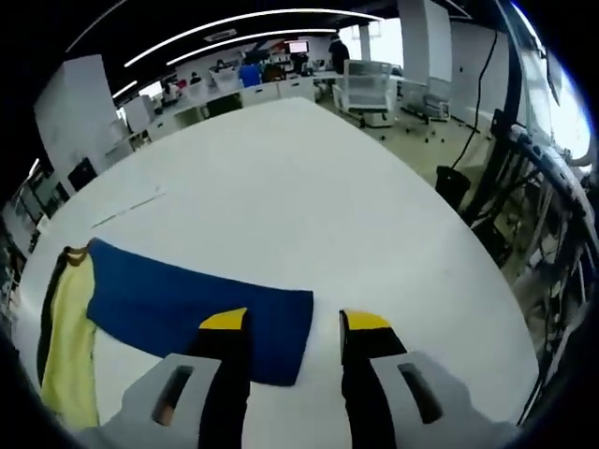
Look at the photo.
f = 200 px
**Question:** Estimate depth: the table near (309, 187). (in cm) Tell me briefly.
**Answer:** 27.7cm or so.

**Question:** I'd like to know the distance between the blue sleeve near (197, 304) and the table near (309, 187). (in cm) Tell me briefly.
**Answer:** Estimated: 20.8cm.

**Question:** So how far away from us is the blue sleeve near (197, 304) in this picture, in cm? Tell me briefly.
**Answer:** Approximately 17.1cm.

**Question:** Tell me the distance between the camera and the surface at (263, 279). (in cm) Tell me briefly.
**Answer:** About 18.6cm.

